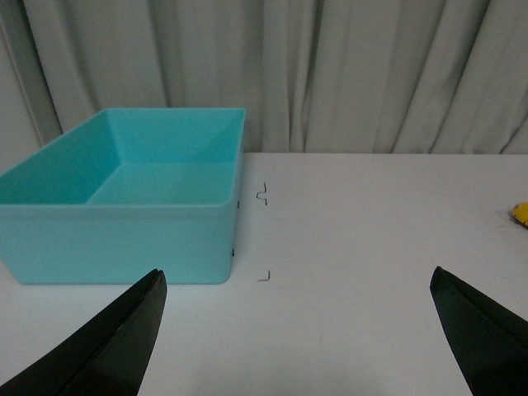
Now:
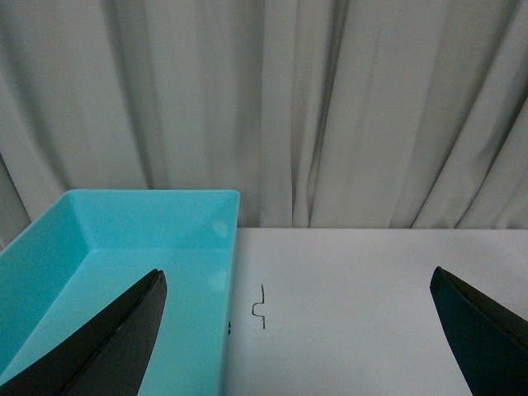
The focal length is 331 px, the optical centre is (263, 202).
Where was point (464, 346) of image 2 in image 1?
on the gripper
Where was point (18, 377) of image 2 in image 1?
on the gripper
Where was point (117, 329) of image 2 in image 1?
on the gripper
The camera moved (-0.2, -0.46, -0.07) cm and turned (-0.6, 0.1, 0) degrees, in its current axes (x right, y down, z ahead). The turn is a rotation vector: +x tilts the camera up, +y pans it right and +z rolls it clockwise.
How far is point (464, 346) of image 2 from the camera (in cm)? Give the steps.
Same point in image 1: it moves with the camera, so can't triangulate
Depth by eye ≈ 8.6 cm
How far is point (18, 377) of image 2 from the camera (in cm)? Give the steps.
Same point in image 1: it moves with the camera, so can't triangulate
Depth by eye ≈ 6.1 cm
